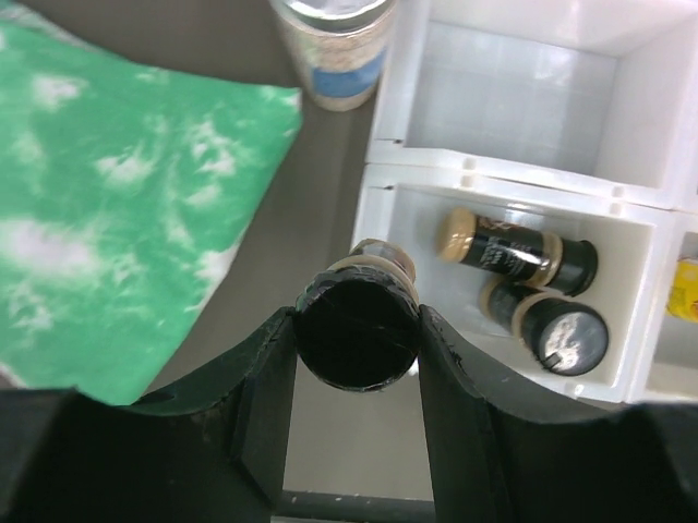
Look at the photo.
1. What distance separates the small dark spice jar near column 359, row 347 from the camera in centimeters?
Roughly 13.4 cm from the viewpoint.
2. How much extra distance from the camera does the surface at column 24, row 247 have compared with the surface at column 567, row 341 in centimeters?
Close to 6.2 cm.
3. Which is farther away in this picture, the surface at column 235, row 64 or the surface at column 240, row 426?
The surface at column 235, row 64, by depth.
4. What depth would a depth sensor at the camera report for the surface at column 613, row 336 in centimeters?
Around 26.5 cm.
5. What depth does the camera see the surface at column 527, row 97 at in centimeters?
I'd say 31.0 cm.
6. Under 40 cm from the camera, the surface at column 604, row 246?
yes
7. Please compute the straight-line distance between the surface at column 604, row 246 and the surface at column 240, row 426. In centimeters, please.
My estimate is 28.7 cm.
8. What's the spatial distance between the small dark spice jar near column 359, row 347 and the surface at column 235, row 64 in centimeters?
Just about 25.4 cm.
